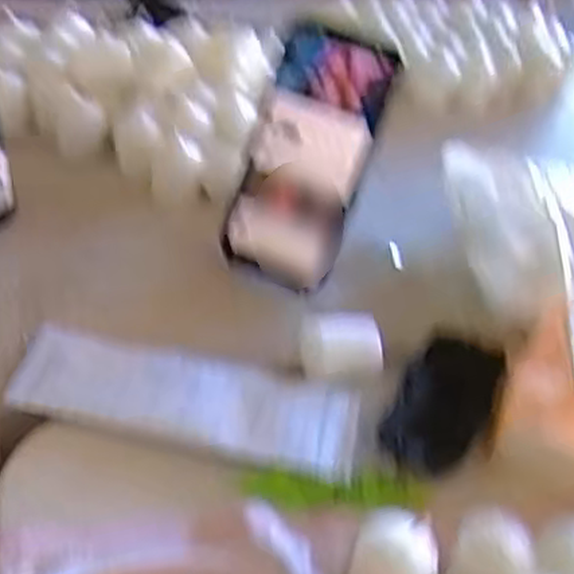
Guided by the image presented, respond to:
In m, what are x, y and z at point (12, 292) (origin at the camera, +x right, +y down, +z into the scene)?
(-0.189, 0.003, 0.554)

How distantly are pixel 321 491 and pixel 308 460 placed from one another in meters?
0.02

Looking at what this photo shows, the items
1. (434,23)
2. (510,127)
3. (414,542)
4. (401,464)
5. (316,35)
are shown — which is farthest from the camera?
(434,23)

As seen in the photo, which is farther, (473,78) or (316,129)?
(473,78)

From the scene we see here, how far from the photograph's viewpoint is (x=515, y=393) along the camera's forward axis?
502 mm

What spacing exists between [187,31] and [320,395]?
1.381 ft

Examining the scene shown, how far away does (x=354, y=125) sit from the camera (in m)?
0.53

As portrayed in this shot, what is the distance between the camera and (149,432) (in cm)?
45.9

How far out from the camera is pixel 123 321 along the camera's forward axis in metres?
0.56

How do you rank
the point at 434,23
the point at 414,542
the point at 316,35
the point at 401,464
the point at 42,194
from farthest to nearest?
the point at 434,23 > the point at 42,194 > the point at 316,35 > the point at 401,464 > the point at 414,542

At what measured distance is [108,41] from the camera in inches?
28.88

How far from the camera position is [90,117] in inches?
26.06

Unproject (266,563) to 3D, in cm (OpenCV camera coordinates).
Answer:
(-1.0, 14.0, 40.9)

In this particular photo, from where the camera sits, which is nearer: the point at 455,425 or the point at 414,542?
the point at 414,542

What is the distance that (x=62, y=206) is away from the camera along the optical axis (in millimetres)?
633

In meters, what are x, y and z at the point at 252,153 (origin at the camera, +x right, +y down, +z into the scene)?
(-0.024, -0.089, 0.559)

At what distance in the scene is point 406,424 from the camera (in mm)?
494

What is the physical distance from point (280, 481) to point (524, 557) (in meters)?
0.13

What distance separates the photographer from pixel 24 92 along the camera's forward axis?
0.68 meters

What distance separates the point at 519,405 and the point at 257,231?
20.6 cm

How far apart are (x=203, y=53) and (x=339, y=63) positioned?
0.25 metres

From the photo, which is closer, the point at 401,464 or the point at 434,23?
the point at 401,464

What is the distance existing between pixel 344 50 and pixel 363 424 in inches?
9.02
